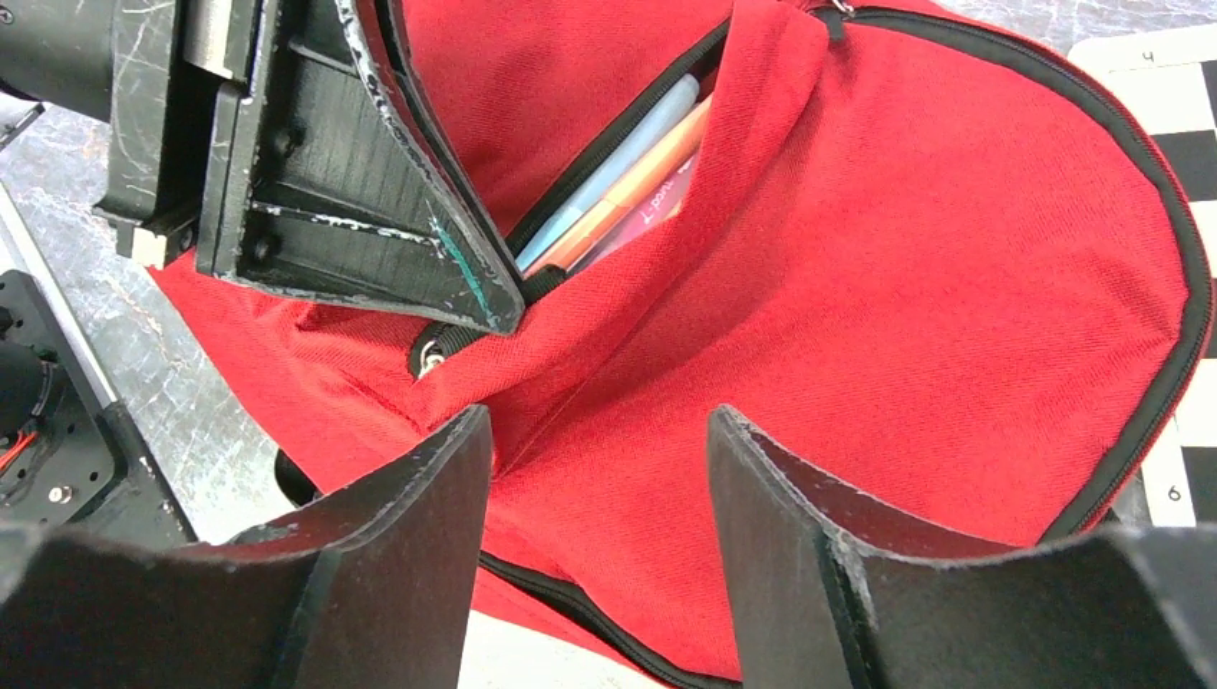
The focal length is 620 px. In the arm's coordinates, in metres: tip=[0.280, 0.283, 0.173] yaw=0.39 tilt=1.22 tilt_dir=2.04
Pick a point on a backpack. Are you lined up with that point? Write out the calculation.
Backpack: pixel (919, 286)
Going straight down, the gripper lands at: (657, 469)
Error right in the picture ~ 0.106 m
Error up in the picture ~ 0.068 m
Picture right, in the arm's axes = (cos(yaw), sin(yaw)) = (cos(0.39), sin(0.39)) = (0.925, 0.380)
Picture up, in the arm's axes = (-sin(yaw), cos(yaw)) = (-0.380, 0.925)
Move = error right * picture right + error up * picture up = 0.106 * (0.925, 0.380) + 0.068 * (-0.380, 0.925) = (0.072, 0.103) m
Goal = tip + move = (0.280, 0.283) + (0.072, 0.103) = (0.352, 0.386) m
Length of the move = sqrt(0.072**2 + 0.103**2) = 0.126 m
Lined up (within 0.02 m)? 0.126 >= 0.02, so no
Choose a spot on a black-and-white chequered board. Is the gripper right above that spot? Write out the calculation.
Black-and-white chequered board: pixel (1156, 68)
Going straight down, the gripper lands at: (657, 469)
Error right in the picture ~ 0.244 m
Error up in the picture ~ 0.192 m
Picture right, in the arm's axes = (cos(yaw), sin(yaw)) = (cos(0.39), sin(0.39)) = (0.925, 0.380)
Picture up, in the arm's axes = (-sin(yaw), cos(yaw)) = (-0.380, 0.925)
Move = error right * picture right + error up * picture up = 0.244 * (0.925, 0.380) + 0.192 * (-0.380, 0.925) = (0.153, 0.270) m
Goal = tip + move = (0.280, 0.283) + (0.153, 0.270) = (0.433, 0.553) m
Length of the move = sqrt(0.153**2 + 0.270**2) = 0.310 m
Lined up (within 0.02 m)? 0.310 >= 0.02, so no
